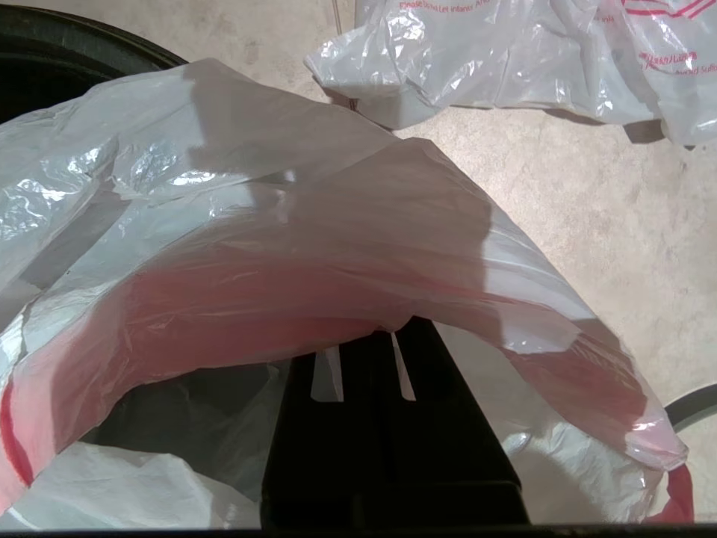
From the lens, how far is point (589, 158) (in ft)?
1.255

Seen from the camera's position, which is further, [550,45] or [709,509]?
[709,509]

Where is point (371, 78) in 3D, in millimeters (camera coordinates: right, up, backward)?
(6, 112, -287)

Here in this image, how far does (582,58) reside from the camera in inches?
11.90

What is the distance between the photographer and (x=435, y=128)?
15.13 inches

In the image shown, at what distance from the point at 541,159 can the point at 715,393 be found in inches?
9.12

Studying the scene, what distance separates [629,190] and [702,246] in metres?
0.069

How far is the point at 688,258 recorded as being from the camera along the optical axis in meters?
0.390

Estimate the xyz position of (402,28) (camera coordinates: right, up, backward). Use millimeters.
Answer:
(24, 135, -275)

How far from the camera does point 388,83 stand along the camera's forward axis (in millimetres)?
287

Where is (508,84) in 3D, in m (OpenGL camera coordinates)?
(0.094, 0.117, -0.317)

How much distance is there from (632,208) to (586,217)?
0.033 metres

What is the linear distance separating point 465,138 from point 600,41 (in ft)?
0.372

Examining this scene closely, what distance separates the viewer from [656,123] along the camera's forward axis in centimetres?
37.5

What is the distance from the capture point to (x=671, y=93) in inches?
11.77

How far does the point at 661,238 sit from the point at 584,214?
2.35 inches

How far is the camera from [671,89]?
29.6 cm

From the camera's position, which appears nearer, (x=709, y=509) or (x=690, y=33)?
(x=690, y=33)

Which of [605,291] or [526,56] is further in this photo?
[605,291]

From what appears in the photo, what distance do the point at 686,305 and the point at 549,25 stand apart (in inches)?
9.62

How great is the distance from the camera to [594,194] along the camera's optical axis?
0.387 m
